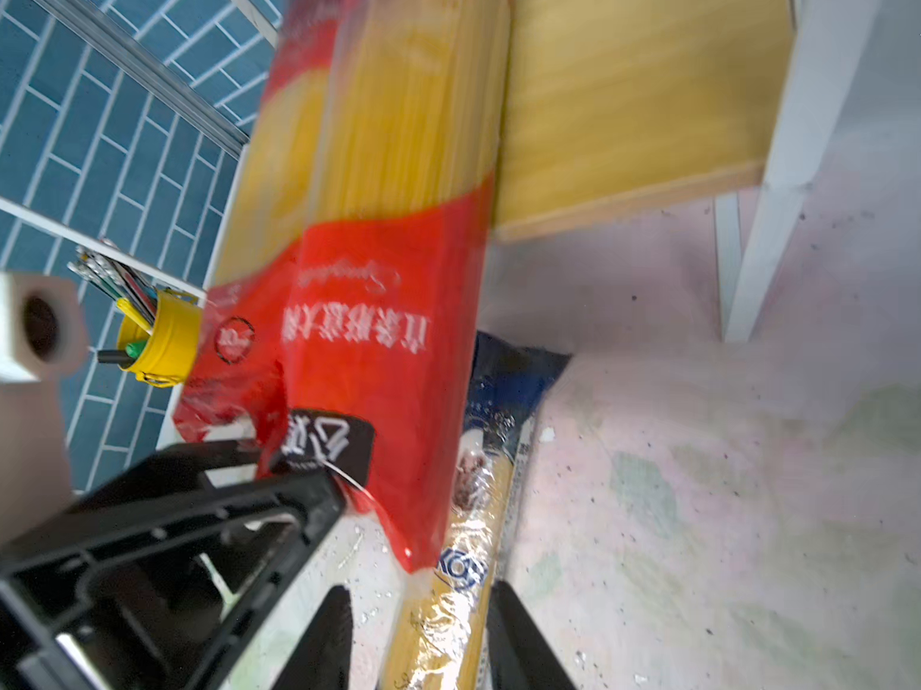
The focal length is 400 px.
- the yellow-board rack seen at 636,111 forward offset from fingertips along the approach axis: 11 cm
- fingertip-to-yellow-board rack seen at 636,111 lateral offset: Right: 8 cm
